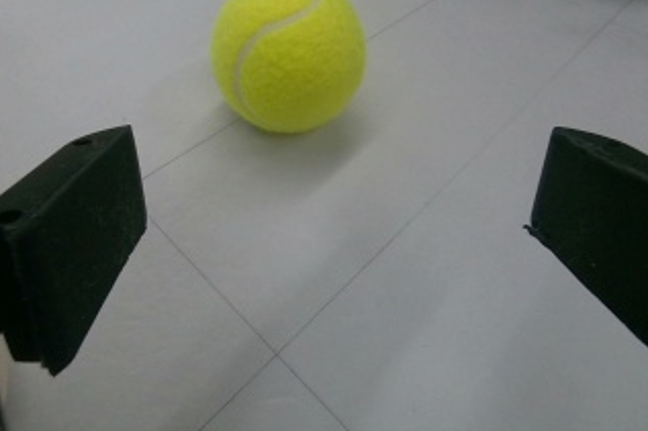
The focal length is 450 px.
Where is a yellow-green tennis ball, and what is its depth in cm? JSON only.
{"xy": [287, 43], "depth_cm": 16.2}
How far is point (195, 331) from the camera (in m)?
0.149
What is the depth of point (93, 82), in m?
0.218
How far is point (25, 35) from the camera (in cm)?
23.5
